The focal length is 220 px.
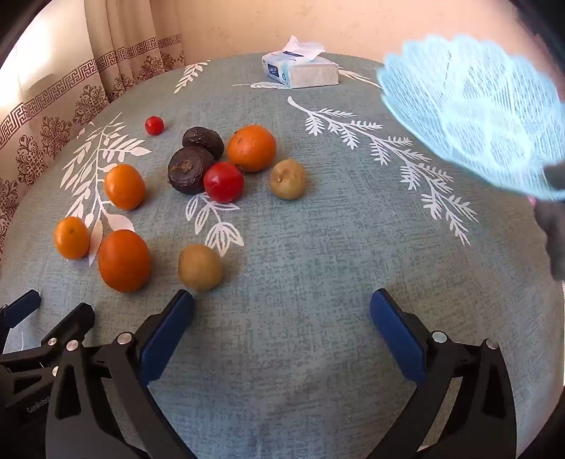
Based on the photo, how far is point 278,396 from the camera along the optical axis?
80 millimetres

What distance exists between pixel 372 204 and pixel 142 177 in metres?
0.21

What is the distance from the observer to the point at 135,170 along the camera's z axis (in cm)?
14.8

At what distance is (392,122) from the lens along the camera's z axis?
0.23 meters

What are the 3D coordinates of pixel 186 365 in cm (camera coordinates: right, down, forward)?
(-4.8, 6.9, 8.9)

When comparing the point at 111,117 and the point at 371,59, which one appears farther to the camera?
the point at 371,59

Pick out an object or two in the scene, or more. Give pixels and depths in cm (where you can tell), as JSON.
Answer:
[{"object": "light blue lace basket", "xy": [477, 113]}, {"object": "red tomato", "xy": [223, 182], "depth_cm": 14.3}, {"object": "tissue box", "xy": [300, 71], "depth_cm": 26.5}]

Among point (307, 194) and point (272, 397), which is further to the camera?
point (307, 194)

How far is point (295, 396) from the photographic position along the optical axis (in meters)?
0.08

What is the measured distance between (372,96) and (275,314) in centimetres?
34.4

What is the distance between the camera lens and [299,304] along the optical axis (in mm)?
110

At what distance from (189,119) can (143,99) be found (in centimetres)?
25.0

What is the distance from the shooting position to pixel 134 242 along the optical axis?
0.345ft

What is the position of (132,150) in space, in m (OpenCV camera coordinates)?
(-0.190, -0.105, 0.219)

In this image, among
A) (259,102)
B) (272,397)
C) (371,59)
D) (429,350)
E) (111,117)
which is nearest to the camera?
(429,350)

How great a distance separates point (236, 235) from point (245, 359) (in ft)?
0.25

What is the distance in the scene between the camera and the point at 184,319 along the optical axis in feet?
0.31

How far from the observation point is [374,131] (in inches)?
8.29
